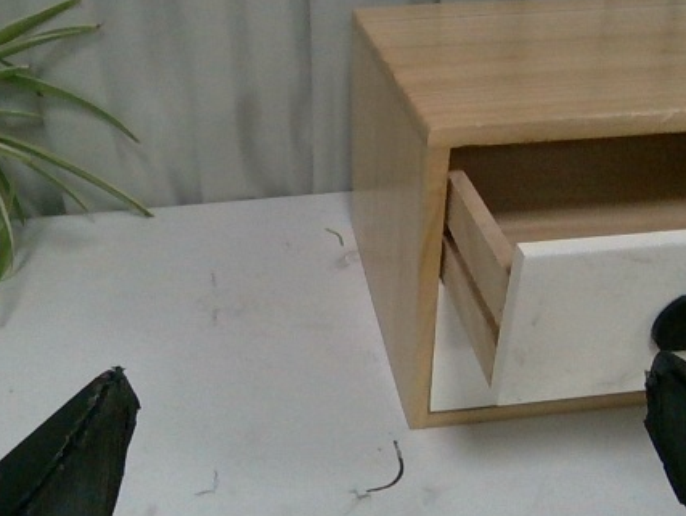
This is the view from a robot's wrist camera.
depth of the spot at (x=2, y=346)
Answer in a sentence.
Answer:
The distance between the camera and the spot at (x=2, y=346) comes out to 19.4 inches.
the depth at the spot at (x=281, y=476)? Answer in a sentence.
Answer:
By my estimate, the spot at (x=281, y=476) is 15.7 inches from the camera.
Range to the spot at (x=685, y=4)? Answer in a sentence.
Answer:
In camera coordinates, the spot at (x=685, y=4) has a depth of 21.1 inches.
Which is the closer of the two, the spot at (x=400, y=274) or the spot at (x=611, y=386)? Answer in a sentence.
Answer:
Between the spot at (x=400, y=274) and the spot at (x=611, y=386), the lens is nearest to the spot at (x=611, y=386).
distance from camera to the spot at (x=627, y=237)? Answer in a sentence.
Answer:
Relative to the camera, the spot at (x=627, y=237) sits at a depth of 9.7 inches.
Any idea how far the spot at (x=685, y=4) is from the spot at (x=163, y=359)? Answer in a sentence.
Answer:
The actual distance between the spot at (x=685, y=4) and the spot at (x=163, y=359) is close to 20.3 inches.
